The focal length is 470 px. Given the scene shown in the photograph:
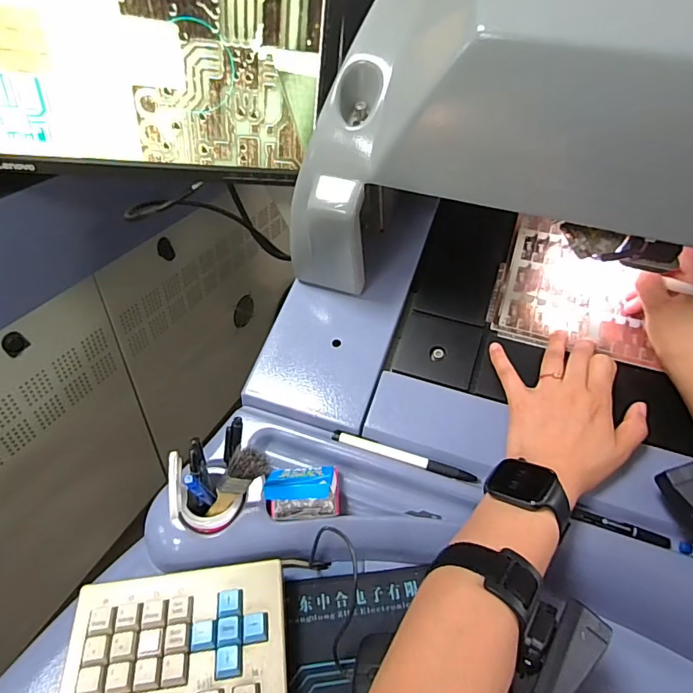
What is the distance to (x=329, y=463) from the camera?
447 millimetres

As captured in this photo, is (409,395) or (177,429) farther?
(177,429)

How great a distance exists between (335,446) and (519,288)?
257 millimetres

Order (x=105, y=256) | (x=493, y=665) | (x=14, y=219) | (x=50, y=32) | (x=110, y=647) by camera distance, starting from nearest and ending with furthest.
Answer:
(x=493, y=665) → (x=110, y=647) → (x=50, y=32) → (x=14, y=219) → (x=105, y=256)

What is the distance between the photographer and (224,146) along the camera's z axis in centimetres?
53.8

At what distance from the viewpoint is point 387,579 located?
417 mm

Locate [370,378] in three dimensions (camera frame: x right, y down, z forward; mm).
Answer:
(24, 32, 468)

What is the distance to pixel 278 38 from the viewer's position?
47.5cm

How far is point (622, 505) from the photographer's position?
0.403m

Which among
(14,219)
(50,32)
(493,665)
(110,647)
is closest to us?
(493,665)

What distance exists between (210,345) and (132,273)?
357 millimetres

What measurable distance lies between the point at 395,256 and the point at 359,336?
4.39 inches

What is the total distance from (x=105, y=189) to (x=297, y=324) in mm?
443

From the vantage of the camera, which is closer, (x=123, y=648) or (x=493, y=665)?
(x=493, y=665)

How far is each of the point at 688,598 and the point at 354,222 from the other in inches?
16.62

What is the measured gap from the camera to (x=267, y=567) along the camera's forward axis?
0.389m

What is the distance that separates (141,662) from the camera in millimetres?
339

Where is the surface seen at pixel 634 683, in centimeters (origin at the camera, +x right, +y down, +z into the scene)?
(23.0, 27.0, 37.8)

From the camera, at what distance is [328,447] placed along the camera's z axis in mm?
445

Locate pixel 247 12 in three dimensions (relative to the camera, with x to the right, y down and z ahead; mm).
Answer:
(-96, -322, 456)

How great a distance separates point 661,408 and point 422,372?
0.723ft

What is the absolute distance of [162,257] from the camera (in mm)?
931
